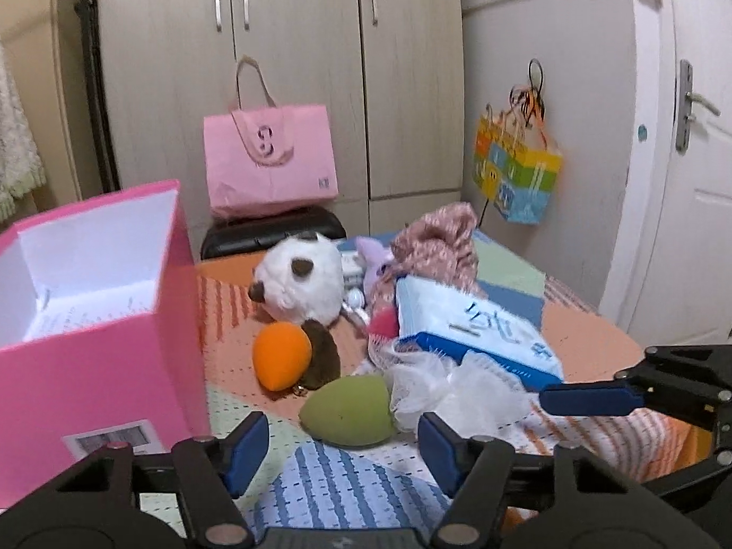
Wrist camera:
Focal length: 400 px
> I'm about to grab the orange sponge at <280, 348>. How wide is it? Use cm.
about 4 centimeters
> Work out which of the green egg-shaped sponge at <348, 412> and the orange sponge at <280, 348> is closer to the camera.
the green egg-shaped sponge
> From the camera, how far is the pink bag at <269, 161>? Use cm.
about 88 centimeters
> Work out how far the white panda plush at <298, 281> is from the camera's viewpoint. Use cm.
about 29 centimeters
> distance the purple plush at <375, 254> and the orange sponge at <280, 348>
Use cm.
about 14 centimeters
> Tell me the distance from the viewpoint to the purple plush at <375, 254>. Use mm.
about 345 millimeters
